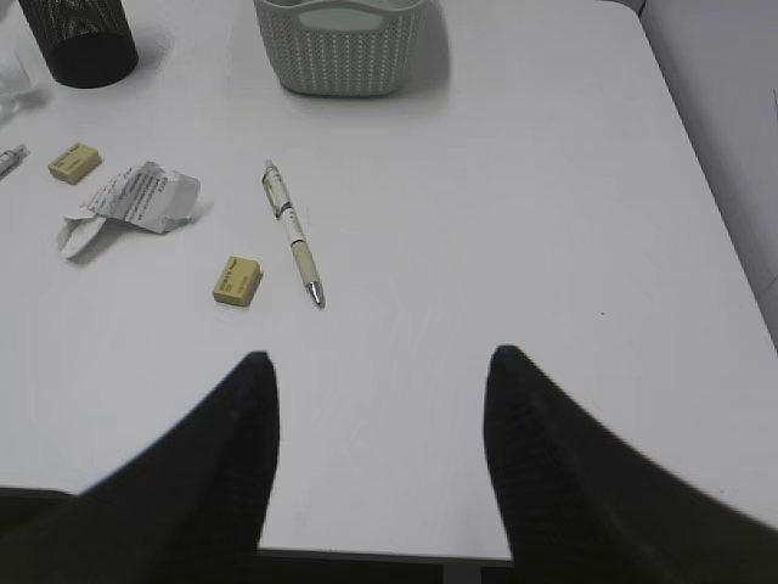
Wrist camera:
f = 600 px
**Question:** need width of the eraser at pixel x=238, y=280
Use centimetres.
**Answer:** Approximately 2.5 cm

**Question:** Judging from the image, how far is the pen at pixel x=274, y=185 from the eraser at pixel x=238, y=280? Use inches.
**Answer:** Approximately 3.7 in

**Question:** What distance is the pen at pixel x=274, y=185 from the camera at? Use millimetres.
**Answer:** Approximately 462 mm

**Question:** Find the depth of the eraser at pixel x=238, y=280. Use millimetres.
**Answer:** Approximately 401 mm

